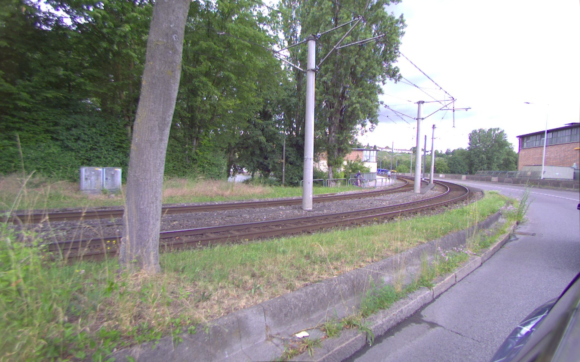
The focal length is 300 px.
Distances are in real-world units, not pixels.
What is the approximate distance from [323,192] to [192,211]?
11.1 metres

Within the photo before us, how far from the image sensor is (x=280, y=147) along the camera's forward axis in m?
29.6

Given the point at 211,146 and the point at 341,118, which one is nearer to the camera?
the point at 211,146

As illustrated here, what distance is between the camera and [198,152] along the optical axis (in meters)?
18.5

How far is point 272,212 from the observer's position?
34.6ft

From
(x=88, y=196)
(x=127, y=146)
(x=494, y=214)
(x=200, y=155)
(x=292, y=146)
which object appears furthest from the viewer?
(x=292, y=146)

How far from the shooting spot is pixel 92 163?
1475cm

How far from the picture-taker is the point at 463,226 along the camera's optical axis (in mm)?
7016

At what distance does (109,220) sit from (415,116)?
20890mm

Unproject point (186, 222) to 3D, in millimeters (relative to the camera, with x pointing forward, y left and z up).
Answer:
(8260, 2746, -1182)

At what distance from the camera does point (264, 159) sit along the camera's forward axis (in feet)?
89.5

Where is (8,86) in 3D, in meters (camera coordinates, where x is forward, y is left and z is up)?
(11.50, 10.64, 3.37)

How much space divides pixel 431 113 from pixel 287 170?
13.8 meters

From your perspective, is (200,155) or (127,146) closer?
(127,146)

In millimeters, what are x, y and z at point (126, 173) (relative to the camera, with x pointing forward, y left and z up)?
(16037, 8544, 220)

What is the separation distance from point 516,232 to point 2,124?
19193mm

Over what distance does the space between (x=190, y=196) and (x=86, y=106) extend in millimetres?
37432

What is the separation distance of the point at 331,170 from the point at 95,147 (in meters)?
19.1

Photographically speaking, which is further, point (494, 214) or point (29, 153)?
point (29, 153)

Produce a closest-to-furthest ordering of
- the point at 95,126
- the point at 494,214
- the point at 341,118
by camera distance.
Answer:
the point at 494,214, the point at 95,126, the point at 341,118

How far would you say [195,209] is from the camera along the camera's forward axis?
10.4 m

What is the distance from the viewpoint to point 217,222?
8.64 metres

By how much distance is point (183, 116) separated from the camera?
18.0 metres
